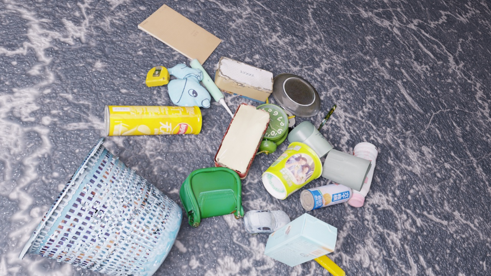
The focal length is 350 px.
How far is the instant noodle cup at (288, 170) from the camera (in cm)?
87.4
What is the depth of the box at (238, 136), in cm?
84.4
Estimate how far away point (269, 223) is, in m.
0.795
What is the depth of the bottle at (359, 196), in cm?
99.2
